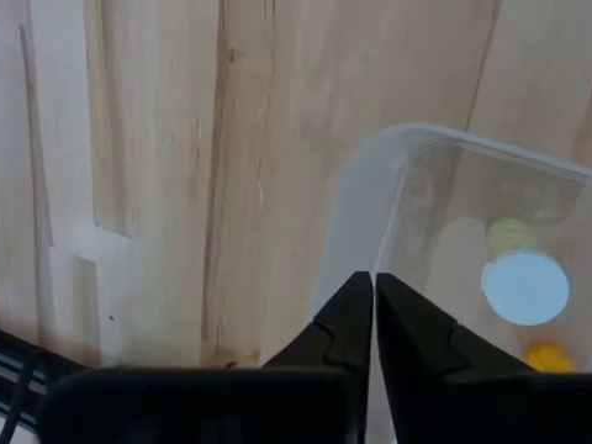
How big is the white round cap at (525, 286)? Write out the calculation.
Real size ≈ 2.7 cm
Opposite edges: (490, 305), (561, 269)
Size in pixels = sqrt((561 - 490)^2 + (305 - 269)^2) = 80 px
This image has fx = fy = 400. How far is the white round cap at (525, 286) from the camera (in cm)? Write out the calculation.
Distance = focal length * real size / size in pixels = 400 * 2.7 / 80 = 13.5 cm
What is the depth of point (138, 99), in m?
0.242
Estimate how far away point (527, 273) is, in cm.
13.8
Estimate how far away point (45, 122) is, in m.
0.270
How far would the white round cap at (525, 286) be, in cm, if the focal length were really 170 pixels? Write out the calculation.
Distance = focal length * real size / size in pixels = 170 * 2.7 / 80 = 5.7 cm
